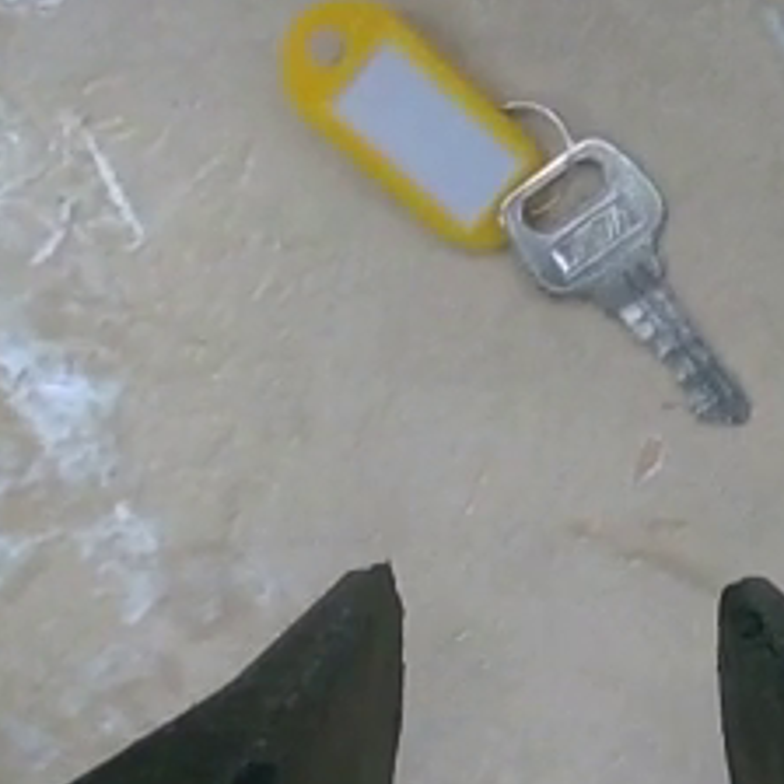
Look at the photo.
Question: If you extend the line from the yellow tag at x=439, y=148 through the small silvery key at x=579, y=222 beyond the small silvery key at x=579, y=222, does it keep heading right or left horizontally?
[1] left [2] right
Answer: 2

Question: If a pointer landed on the small silvery key at x=579, y=222 when it was meant for the yellow tag at x=439, y=148, which direction would correct it, left or right?
[1] left [2] right
Answer: 1

